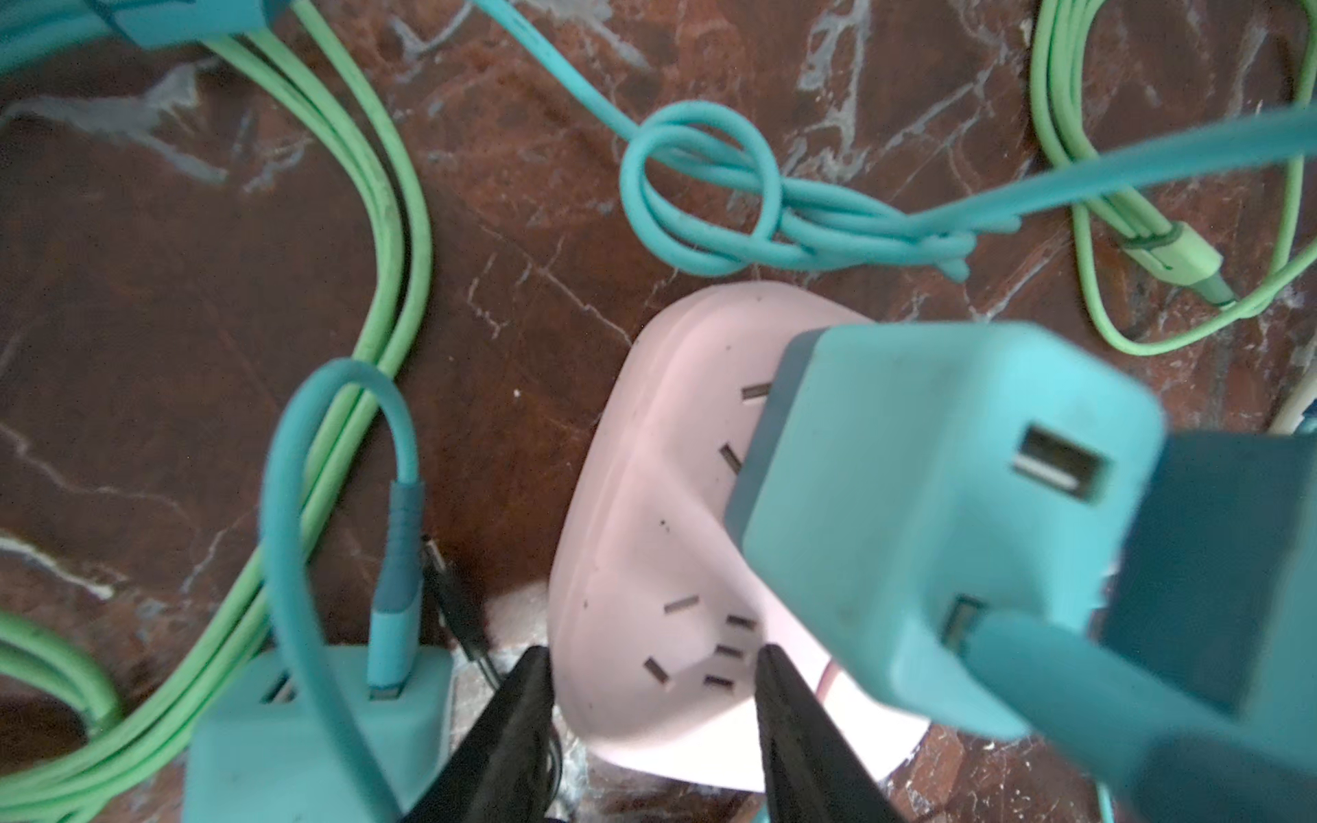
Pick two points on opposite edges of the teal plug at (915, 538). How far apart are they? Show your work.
Physical span ≈ 3.7 cm
Endpoints: (855, 679), (1007, 323)
Apparent span = √((1007 - 855)² + (679 - 323)²) = 387 px
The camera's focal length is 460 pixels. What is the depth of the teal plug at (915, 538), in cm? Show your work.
Distance = focal length × physical span / apparent span = 460 × 3.7 / 387 = 4.4 cm
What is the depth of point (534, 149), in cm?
10.1
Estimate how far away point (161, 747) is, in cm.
9.2
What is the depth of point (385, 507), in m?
0.104
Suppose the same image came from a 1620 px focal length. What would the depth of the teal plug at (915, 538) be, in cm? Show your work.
Distance = focal length × physical span / apparent span = 1620 × 3.7 / 387 = 15.5 cm
